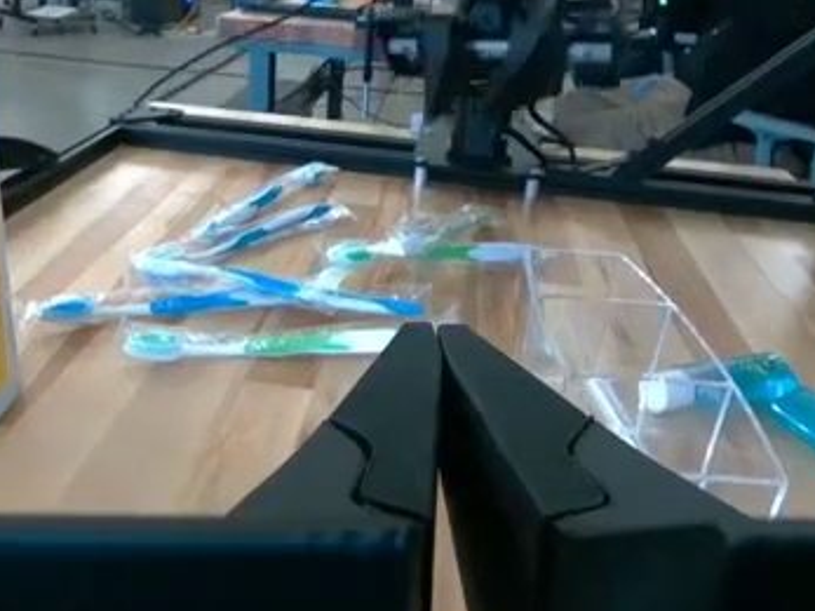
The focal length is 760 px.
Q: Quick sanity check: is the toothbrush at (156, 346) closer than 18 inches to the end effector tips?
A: Yes.
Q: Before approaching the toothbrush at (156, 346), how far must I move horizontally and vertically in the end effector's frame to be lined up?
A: Left: 4.7 inches / down: 5.3 inches.
